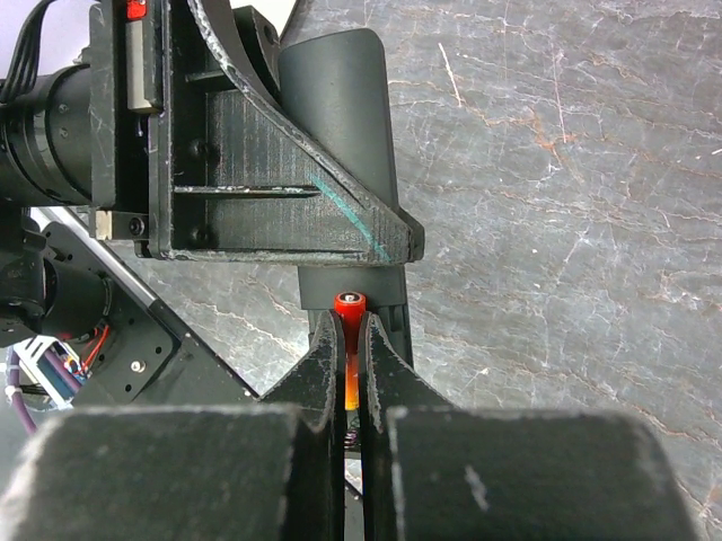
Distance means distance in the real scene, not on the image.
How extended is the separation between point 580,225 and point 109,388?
1.310 feet

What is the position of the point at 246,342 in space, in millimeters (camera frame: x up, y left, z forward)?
(-58, 92, 361)

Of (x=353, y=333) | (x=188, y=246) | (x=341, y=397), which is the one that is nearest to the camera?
(x=341, y=397)

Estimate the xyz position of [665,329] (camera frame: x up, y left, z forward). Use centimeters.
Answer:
(-4.0, -20.7, 29.5)

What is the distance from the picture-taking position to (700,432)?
0.910ft

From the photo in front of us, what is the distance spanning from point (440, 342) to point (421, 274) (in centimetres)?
5.4

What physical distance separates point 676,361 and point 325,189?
27.9 cm

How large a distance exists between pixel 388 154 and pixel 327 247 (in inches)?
1.48

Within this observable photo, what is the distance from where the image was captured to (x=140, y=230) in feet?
0.487

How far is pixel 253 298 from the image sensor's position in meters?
0.370

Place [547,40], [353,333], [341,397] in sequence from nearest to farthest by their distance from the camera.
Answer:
[341,397] < [353,333] < [547,40]

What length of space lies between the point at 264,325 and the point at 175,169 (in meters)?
0.230

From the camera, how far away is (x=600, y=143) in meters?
0.336

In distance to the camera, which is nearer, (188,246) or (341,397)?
(341,397)

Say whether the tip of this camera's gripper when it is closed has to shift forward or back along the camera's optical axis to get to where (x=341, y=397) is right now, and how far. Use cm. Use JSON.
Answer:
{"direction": "back", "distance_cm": 6.6}

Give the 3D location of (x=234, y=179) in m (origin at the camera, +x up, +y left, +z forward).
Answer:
(0.032, 0.044, 0.154)

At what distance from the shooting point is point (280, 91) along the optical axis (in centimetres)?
17.2

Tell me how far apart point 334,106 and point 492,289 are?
22.1 cm

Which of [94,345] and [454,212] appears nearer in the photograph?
[454,212]

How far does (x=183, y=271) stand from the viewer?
392mm

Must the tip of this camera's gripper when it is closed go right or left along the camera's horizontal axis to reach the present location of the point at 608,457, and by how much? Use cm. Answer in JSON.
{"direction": "right", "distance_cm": 2.1}

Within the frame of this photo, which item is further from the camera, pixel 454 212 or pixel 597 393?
pixel 454 212

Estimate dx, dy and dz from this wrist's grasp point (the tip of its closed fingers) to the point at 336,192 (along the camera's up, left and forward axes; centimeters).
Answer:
(4.4, 0.5, -0.7)

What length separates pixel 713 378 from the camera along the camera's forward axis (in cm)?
28.3

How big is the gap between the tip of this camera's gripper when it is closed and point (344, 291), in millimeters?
12

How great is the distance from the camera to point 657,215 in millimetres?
314

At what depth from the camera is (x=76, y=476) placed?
1.24 inches
